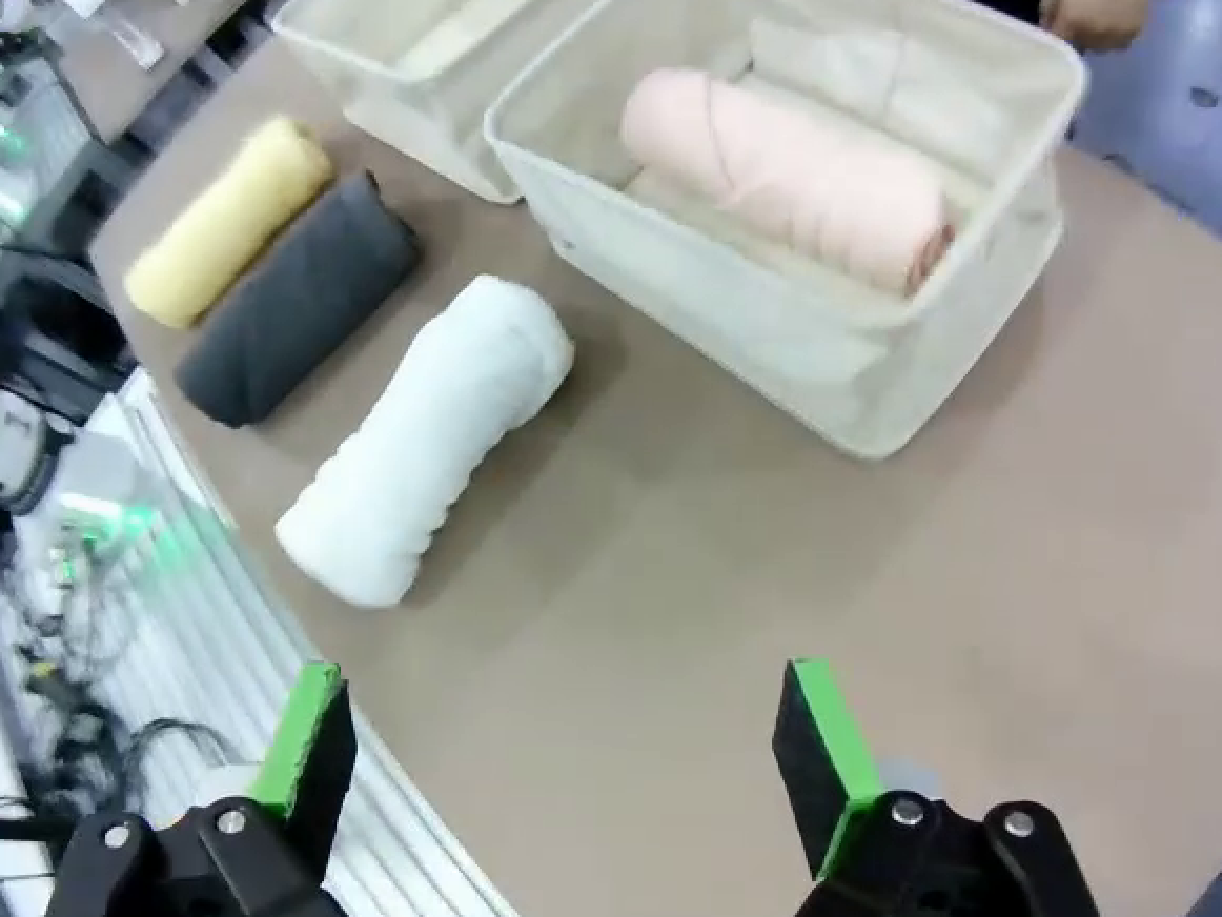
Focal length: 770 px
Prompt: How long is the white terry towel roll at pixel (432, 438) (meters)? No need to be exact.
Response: Around 0.21 meters long.

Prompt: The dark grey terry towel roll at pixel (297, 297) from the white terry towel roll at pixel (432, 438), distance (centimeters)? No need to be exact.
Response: It's about 19 centimeters.

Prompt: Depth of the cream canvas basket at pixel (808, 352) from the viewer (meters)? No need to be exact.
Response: Its depth is about 0.32 meters.

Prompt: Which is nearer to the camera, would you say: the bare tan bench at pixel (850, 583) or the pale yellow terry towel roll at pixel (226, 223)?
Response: The bare tan bench is in front.

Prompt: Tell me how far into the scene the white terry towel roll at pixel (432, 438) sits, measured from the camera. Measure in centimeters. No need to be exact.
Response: Roughly 42 centimeters.

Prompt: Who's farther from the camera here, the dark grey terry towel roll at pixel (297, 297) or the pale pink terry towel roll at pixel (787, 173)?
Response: Probably the dark grey terry towel roll.

